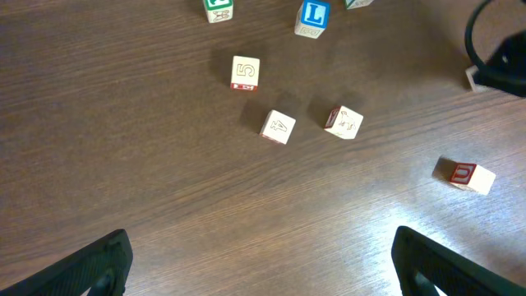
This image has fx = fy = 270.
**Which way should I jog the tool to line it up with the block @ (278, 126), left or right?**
right

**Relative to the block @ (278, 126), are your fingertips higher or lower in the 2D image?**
lower

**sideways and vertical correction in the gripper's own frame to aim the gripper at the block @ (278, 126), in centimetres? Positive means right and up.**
(1.7, -3.8)

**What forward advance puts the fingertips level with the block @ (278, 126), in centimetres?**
21.3

